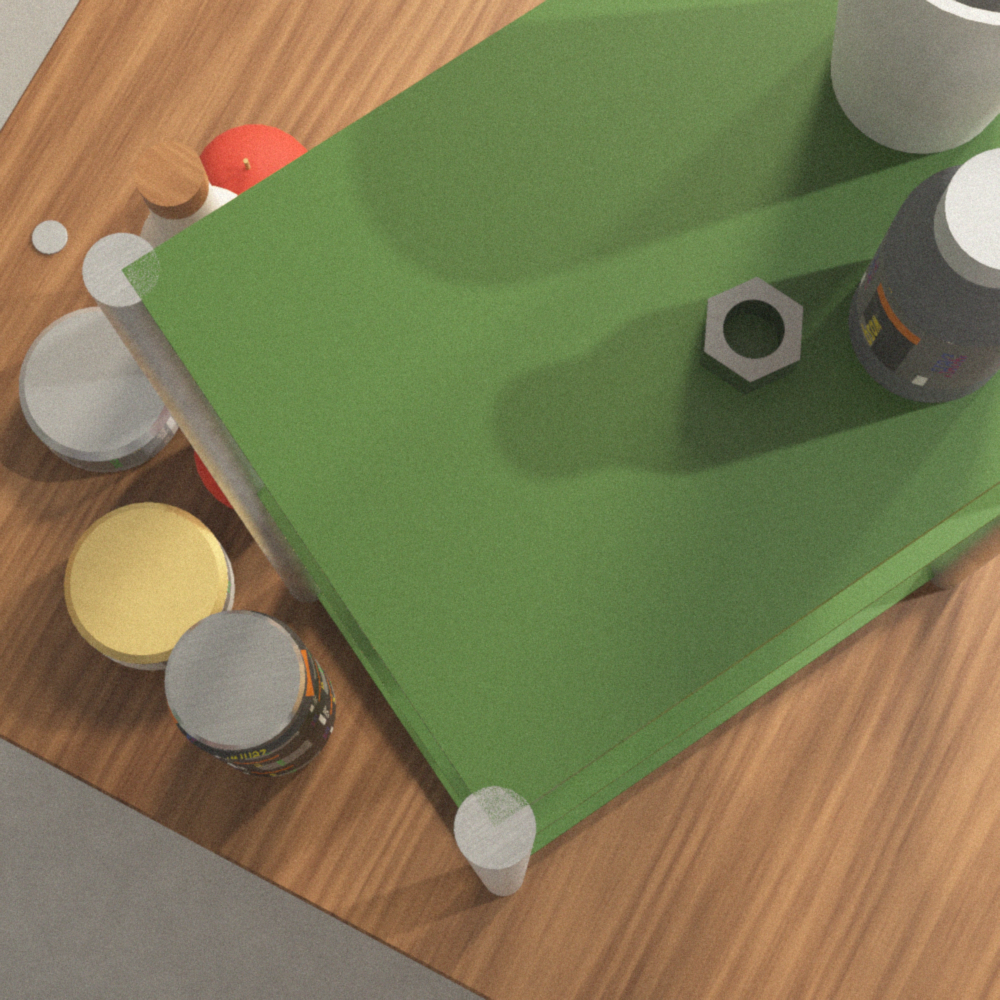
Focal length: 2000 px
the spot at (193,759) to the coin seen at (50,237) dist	301 mm
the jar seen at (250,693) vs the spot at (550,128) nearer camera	The spot at (550,128)
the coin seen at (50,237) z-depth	1110 mm
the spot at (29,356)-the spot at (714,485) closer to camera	The spot at (714,485)
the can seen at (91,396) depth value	1057 mm
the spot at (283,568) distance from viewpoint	966 mm
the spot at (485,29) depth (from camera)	1136 mm
